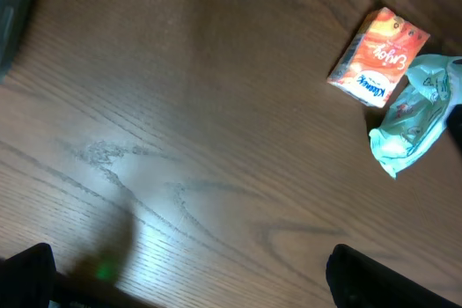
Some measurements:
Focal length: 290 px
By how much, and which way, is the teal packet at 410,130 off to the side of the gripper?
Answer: Roughly 21.3 centimeters to the right for the teal packet at 410,130.
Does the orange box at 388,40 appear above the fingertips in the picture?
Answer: Yes.
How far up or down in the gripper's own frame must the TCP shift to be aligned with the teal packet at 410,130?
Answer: The up/down offset of the teal packet at 410,130 from the tool axis, in the gripper frame, is 2.4 centimeters down.
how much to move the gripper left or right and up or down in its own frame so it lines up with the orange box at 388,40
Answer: The alignment correction needed for the orange box at 388,40 in the gripper's frame is 17.7 centimeters to the right and 5.5 centimeters up.
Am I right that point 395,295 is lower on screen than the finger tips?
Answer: Yes.
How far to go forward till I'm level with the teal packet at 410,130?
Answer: 18.7 centimeters.
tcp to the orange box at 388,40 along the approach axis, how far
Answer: Approx. 20.2 centimeters.
